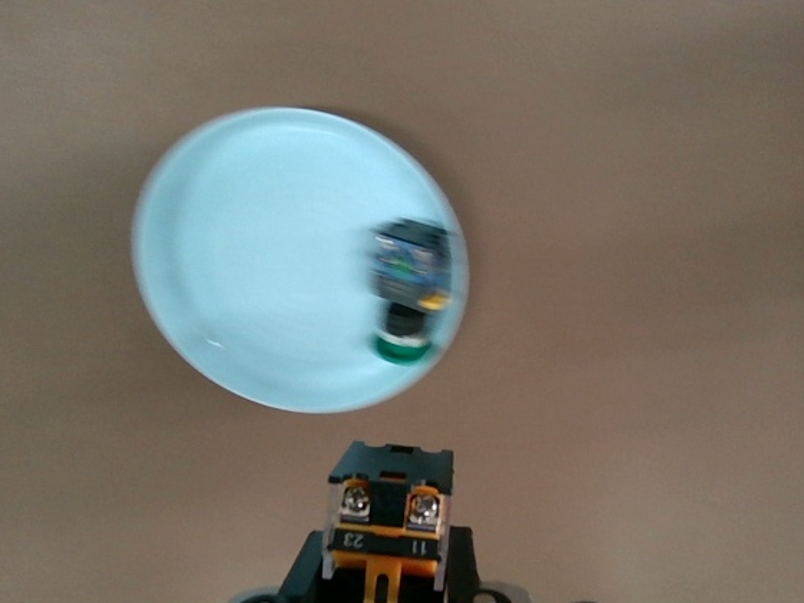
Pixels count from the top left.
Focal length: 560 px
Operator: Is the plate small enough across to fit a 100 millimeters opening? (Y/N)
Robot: N.
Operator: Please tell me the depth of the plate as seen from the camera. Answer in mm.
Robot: 318 millimeters.
